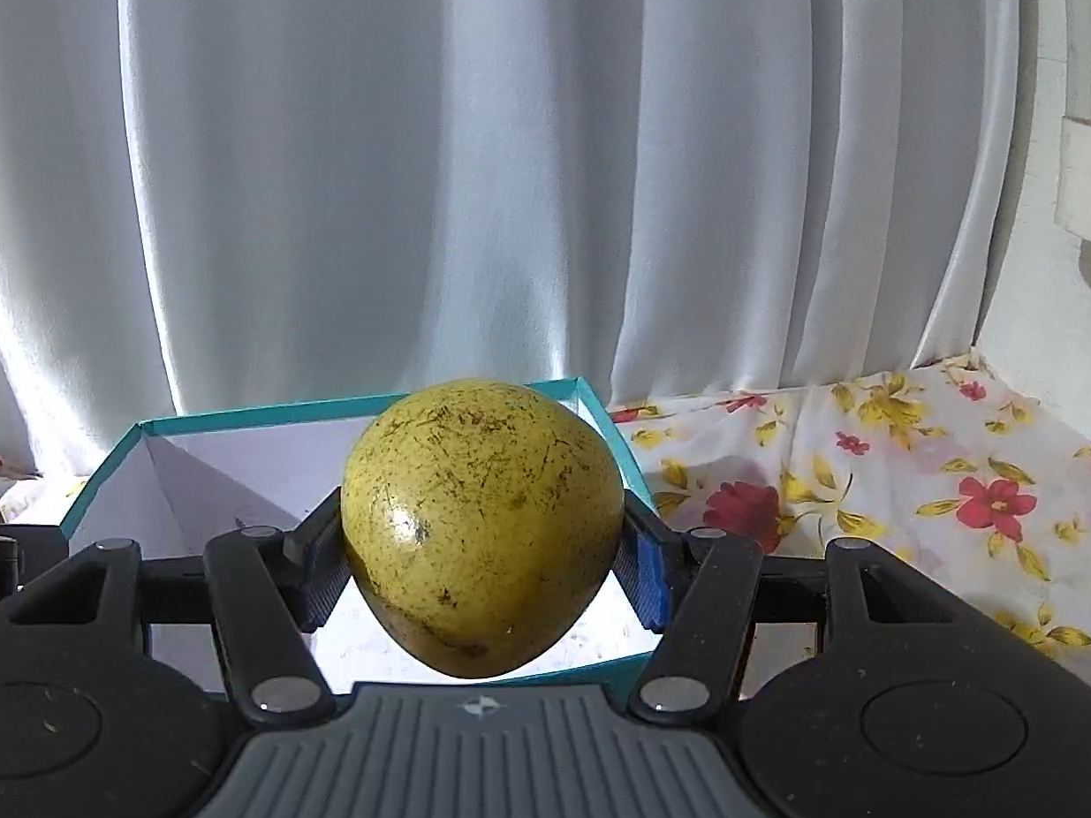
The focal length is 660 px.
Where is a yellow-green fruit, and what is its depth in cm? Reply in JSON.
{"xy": [479, 499], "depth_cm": 10.3}
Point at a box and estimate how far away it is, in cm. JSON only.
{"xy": [189, 480], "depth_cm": 39.2}
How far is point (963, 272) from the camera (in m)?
0.484
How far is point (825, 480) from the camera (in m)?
0.412
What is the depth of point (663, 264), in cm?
46.4
